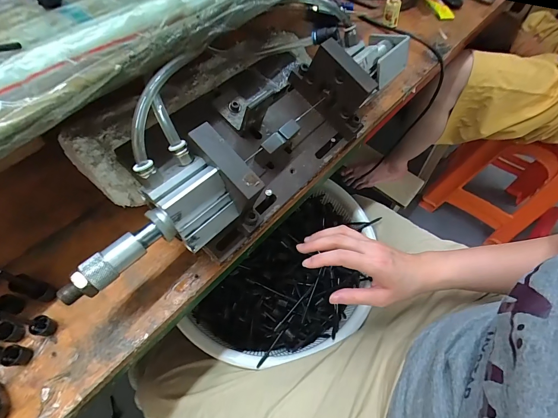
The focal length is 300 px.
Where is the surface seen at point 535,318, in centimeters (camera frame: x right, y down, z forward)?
(17.1, 7.3, 20.2)

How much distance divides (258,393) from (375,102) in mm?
422

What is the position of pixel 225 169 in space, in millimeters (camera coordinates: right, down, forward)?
(-41, -31, 234)

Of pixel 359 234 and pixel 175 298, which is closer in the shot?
pixel 175 298

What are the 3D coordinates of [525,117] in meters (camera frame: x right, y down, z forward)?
(0.557, -0.207, 0.685)

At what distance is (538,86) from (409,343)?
653 millimetres

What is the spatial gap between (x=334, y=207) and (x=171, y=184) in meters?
0.41

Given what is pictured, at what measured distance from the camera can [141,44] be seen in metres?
0.23

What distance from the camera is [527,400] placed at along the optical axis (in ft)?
0.55

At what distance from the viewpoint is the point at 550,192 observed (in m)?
0.90

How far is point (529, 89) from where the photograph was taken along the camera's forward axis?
0.66 meters

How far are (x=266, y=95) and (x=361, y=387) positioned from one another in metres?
0.35

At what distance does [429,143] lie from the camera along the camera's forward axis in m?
0.87

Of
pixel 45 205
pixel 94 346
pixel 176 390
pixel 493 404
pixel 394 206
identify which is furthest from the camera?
pixel 394 206

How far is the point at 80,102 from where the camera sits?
0.21 meters

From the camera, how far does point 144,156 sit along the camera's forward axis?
223 millimetres

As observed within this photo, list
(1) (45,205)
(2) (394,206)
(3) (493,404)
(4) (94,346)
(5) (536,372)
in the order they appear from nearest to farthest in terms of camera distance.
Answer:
(5) (536,372) → (3) (493,404) → (4) (94,346) → (1) (45,205) → (2) (394,206)

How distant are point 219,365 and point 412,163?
3.071ft

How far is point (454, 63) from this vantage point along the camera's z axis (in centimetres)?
63.8

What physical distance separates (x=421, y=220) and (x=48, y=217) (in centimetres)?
121.5

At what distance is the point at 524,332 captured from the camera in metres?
0.20

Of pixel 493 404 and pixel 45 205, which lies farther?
pixel 45 205

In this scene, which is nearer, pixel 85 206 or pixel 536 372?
pixel 536 372
